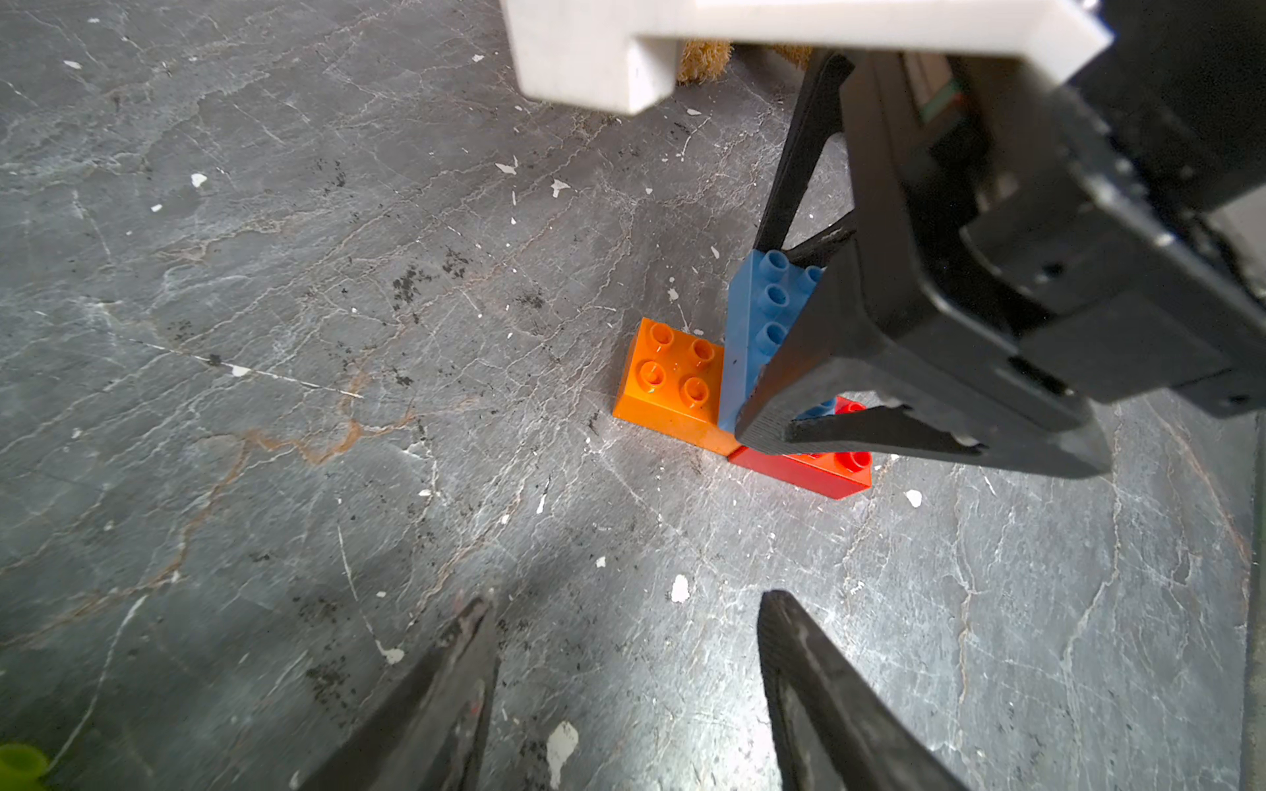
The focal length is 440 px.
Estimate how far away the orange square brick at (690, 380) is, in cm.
15.2
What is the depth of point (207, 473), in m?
0.125
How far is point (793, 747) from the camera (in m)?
0.070
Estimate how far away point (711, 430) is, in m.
0.157
